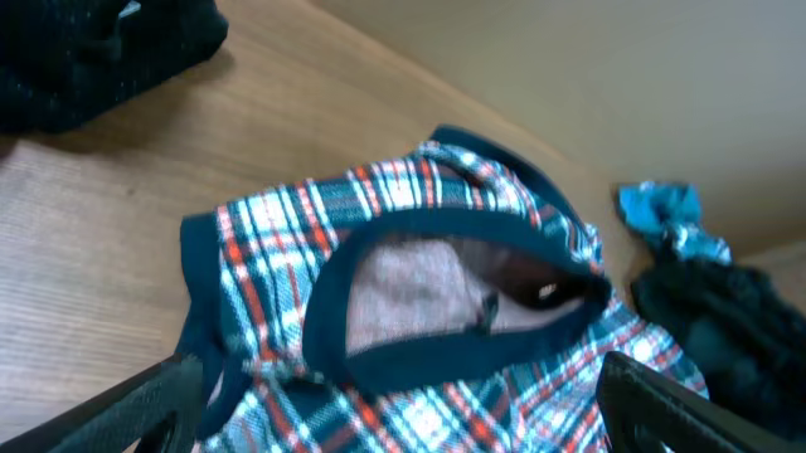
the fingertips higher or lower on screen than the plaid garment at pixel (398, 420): higher
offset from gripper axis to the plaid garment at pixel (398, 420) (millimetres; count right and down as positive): -2, 96
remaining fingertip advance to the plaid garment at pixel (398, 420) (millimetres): 63
